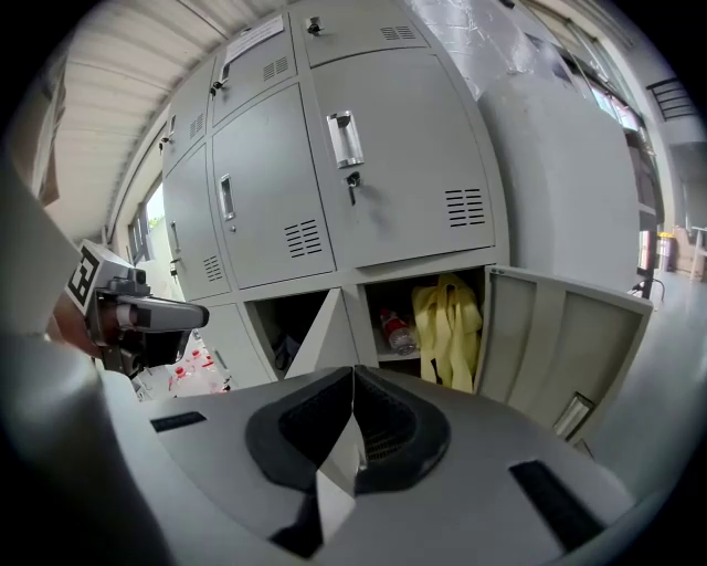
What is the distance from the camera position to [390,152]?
222 millimetres

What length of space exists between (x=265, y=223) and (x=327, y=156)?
175 mm

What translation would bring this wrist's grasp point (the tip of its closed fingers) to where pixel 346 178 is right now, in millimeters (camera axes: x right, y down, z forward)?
(-5, -202, 107)

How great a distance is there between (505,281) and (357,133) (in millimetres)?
349

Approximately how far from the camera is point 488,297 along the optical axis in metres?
0.263

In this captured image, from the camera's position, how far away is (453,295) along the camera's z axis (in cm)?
37.8

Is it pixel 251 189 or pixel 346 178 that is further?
pixel 251 189

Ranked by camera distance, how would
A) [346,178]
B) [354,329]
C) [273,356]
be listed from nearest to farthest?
1. [346,178]
2. [354,329]
3. [273,356]

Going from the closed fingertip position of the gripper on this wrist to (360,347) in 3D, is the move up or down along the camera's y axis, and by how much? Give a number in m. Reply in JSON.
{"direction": "down", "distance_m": 0.084}

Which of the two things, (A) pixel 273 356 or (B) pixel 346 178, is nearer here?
(B) pixel 346 178

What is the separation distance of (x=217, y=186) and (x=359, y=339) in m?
0.489

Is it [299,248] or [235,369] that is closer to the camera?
[299,248]

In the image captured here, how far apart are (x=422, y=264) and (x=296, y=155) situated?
303 millimetres

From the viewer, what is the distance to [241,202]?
0.983 ft

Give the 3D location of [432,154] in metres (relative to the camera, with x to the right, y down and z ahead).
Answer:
(0.125, -0.208, 0.214)

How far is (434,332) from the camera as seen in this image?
1.248 ft

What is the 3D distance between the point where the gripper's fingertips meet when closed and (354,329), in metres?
0.228

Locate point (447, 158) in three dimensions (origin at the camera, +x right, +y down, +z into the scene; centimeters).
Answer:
(15.1, -20.2, 21.2)

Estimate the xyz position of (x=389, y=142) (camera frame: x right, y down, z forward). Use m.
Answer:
(0.056, -0.227, 0.218)

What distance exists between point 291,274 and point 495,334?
1.401 feet

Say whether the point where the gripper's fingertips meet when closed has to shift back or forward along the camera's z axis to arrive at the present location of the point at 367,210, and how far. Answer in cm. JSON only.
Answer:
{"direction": "forward", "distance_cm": 14.7}

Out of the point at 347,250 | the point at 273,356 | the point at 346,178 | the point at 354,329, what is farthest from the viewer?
the point at 273,356

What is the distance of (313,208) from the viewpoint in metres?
0.278

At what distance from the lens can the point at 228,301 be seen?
380 mm

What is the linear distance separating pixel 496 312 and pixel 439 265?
151 millimetres

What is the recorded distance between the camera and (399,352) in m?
0.380

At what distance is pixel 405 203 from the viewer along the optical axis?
0.243 m
